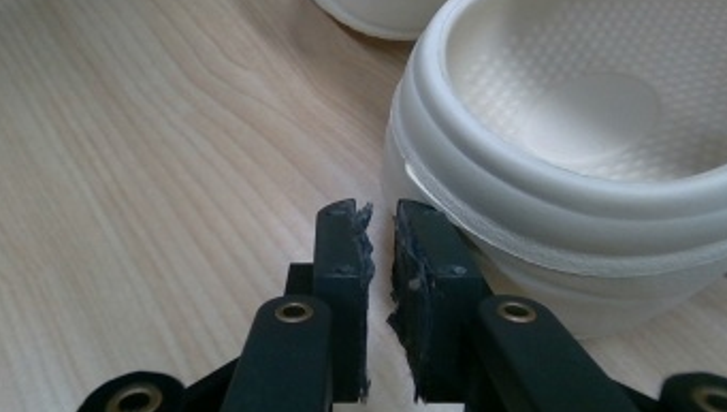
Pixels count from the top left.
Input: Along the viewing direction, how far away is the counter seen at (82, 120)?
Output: 178 millimetres
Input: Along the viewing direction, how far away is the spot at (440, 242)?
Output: 87 millimetres
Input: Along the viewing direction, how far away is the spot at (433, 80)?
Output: 98 millimetres
